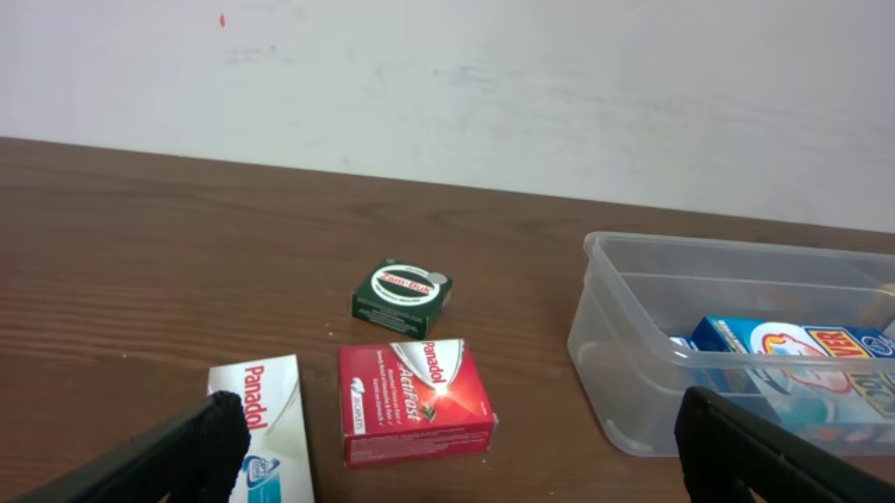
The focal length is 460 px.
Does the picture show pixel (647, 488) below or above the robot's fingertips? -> In the picture, pixel (647, 488) is below the robot's fingertips.
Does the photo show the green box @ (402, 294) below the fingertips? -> No.
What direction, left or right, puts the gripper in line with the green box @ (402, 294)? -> Left!
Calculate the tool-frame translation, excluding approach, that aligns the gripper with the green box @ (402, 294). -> Shift 3.9 cm to the left and 11.6 cm down.
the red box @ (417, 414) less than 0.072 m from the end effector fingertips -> No
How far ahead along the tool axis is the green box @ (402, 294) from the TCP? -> About 24.0 cm along the axis.
